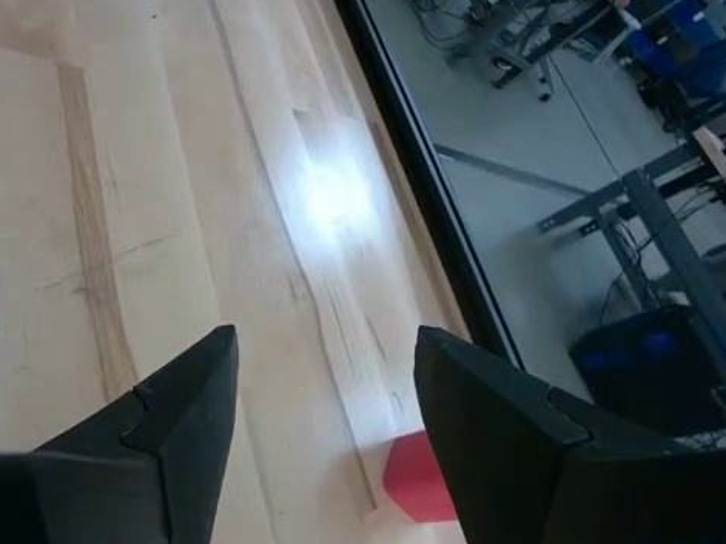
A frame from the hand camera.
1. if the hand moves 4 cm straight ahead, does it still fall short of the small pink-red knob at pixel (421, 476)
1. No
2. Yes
2
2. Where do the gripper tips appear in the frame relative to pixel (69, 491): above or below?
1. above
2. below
1
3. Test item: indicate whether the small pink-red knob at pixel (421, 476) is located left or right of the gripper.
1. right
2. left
1
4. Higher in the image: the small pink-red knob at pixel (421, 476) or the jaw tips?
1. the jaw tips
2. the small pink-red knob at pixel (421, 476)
1
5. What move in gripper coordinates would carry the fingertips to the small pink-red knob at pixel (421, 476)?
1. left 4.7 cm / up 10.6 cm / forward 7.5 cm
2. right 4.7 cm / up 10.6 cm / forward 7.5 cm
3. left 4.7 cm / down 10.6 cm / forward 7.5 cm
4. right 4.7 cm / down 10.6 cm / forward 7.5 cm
4
